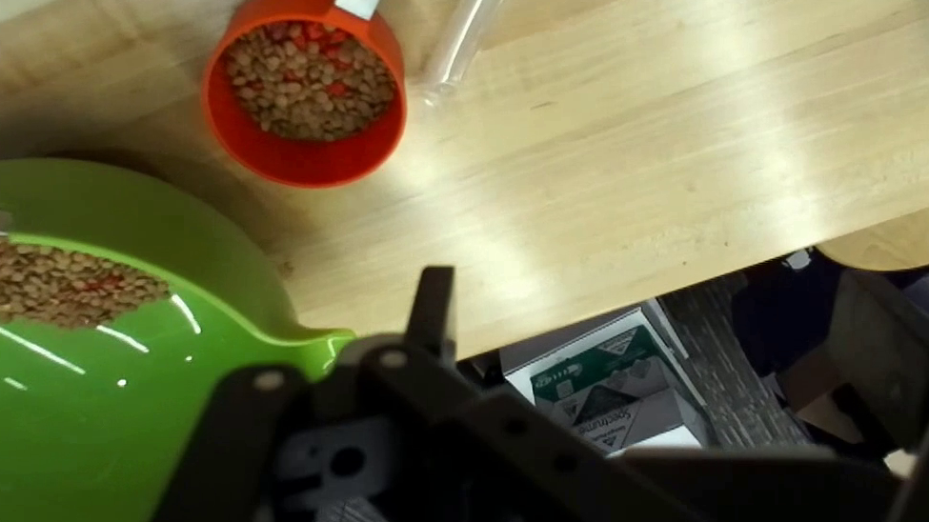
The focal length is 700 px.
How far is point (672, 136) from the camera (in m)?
0.334
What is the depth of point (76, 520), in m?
0.320
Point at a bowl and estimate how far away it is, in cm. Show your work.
Location: (305, 164)
Edges: (220, 41), (399, 139)
Apparent size = sqrt((399 - 220)^2 + (139 - 41)^2) = 204 px
Real size ≈ 7.6 cm
Depth = focal length * real size / apparent size = 700 * 7.6 / 204 = 26.1 cm
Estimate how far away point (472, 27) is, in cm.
27.9
